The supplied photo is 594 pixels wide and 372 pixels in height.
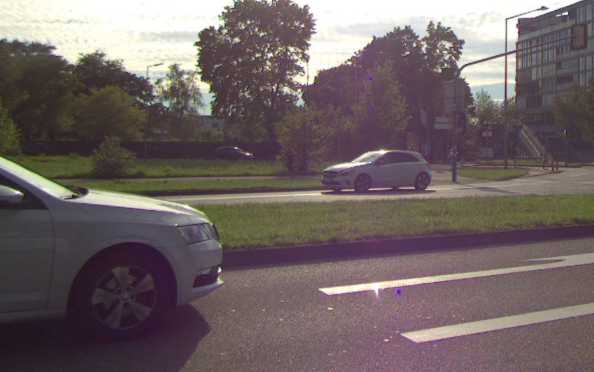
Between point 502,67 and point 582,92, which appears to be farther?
point 582,92

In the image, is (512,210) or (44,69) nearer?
(512,210)

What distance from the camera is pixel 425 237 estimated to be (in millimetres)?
8314

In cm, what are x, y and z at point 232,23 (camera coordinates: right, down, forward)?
(-763, -1886, 7580)

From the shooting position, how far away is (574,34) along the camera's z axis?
2310cm

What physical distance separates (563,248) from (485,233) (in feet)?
3.81

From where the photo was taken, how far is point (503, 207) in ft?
36.1

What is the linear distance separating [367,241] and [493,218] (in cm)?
250

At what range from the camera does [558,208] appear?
34.6 feet

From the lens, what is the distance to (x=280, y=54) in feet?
245

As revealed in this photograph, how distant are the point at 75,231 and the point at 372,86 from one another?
120 ft

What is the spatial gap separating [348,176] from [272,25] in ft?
195

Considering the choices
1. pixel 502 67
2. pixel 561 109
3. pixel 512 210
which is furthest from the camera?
pixel 561 109

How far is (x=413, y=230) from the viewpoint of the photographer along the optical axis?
27.6 feet

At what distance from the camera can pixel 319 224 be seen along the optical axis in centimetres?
873

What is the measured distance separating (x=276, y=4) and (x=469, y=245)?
72749mm

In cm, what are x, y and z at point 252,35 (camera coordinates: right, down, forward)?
(-521, -1743, 7533)

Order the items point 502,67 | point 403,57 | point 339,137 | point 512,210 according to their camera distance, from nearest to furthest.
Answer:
point 512,210 < point 339,137 < point 502,67 < point 403,57

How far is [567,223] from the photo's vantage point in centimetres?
933

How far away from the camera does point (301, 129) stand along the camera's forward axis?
3232 centimetres

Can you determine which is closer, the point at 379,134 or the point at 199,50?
the point at 379,134

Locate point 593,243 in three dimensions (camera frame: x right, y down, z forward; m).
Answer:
(4.11, 0.77, 8.34)

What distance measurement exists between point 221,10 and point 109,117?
18004 mm
